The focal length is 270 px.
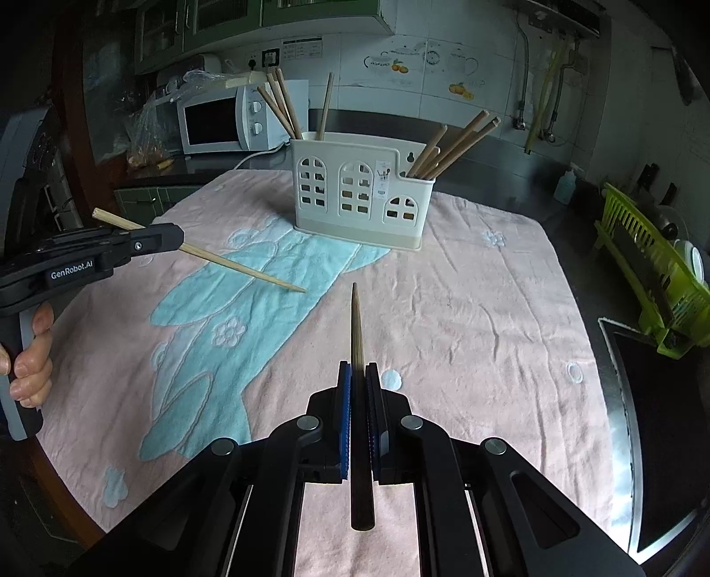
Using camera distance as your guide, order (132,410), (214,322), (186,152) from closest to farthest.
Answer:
(132,410) < (214,322) < (186,152)

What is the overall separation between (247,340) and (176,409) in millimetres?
104

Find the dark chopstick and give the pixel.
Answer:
(357, 351)

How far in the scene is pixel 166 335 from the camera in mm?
256

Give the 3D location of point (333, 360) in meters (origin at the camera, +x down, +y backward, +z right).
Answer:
(0.055, -0.254, -0.019)

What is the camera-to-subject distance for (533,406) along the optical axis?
21.7 cm

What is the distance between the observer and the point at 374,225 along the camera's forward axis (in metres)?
0.365

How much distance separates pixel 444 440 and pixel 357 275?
0.279m

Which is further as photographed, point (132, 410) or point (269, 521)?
point (132, 410)

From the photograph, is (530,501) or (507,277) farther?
(507,277)

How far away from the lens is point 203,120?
715 mm

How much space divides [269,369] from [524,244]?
0.470 metres

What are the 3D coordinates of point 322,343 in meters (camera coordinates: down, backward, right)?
(0.041, -0.265, -0.031)

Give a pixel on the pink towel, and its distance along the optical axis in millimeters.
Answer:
(488,311), 304 millimeters

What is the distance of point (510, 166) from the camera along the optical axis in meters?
0.862

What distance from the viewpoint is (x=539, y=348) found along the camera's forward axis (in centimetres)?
26.6

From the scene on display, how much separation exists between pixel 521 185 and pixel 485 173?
0.465ft

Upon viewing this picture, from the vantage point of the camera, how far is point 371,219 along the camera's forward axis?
36.0 cm

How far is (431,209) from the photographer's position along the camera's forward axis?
0.484 meters
